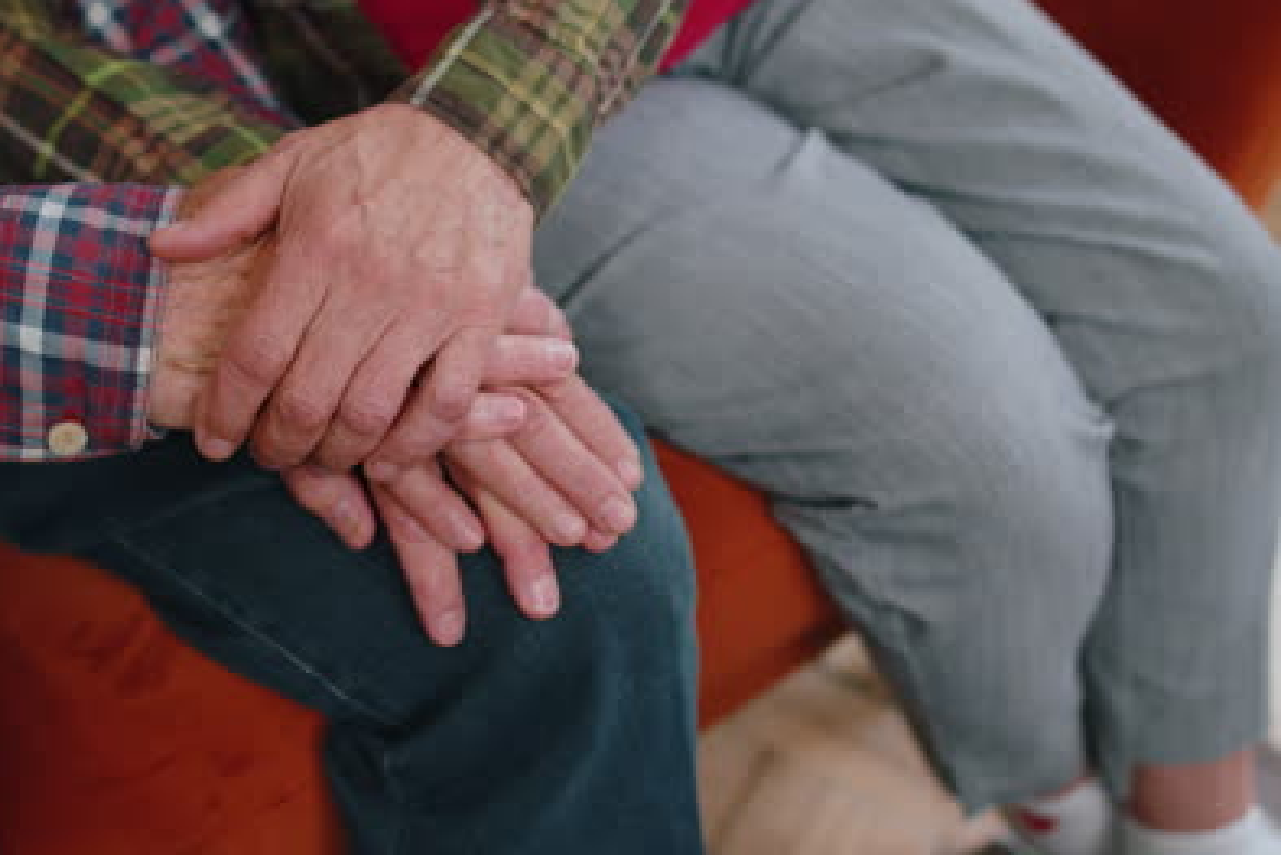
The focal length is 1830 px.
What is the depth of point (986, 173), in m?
0.825
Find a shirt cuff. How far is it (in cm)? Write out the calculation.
Position in the image: (56, 320)
Endpoints: (27, 460), (86, 186)
Apparent span = √((86 - 27)² + (460 - 186)²) = 280 px
True span ≈ 9.8 cm
Distance = focal length × true span / apparent span = 1830 × 9.8 / 280 = 64.0 cm
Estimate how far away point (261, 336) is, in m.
0.633
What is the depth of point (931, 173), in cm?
83.8
